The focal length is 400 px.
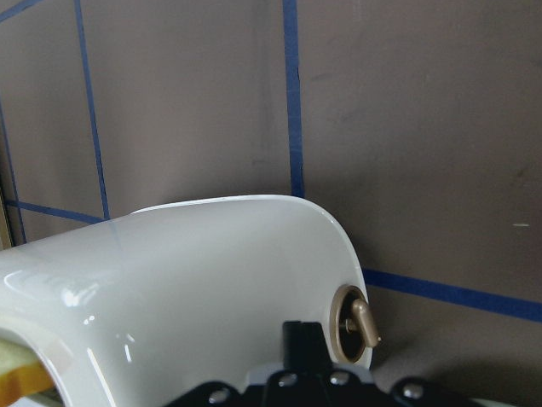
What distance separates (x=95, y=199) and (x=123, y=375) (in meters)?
0.340

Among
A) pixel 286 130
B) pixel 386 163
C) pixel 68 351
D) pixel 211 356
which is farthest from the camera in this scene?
pixel 286 130

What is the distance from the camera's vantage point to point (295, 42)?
23.8cm

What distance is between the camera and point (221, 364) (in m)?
0.144

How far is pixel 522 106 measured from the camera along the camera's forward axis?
17.4 centimetres

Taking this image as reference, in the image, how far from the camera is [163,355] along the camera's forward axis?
5.17 inches

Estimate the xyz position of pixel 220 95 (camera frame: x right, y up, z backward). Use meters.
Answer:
(-0.036, 0.077, -0.284)

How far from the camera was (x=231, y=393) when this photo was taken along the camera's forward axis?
106 mm

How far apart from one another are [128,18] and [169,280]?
27.2cm

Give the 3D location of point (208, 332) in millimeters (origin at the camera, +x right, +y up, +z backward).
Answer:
(-23, -47, -145)

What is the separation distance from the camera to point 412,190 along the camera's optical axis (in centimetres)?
21.2

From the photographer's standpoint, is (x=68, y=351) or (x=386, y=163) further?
(x=386, y=163)

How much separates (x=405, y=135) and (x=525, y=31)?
6.7 cm

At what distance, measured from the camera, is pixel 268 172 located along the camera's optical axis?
0.886 ft

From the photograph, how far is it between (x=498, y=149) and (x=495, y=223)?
3.5 cm

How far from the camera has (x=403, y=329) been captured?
9.12 inches

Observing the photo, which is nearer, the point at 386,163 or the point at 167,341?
the point at 167,341

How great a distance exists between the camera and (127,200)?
38.6cm

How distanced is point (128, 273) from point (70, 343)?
0.096 feet

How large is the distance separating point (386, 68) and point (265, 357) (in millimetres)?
154

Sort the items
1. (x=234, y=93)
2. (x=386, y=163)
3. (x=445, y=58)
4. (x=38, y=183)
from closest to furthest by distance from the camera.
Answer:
(x=445, y=58), (x=386, y=163), (x=234, y=93), (x=38, y=183)

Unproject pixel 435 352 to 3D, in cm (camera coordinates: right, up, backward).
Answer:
(9.3, -8.4, -22.2)

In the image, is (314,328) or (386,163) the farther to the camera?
(386,163)
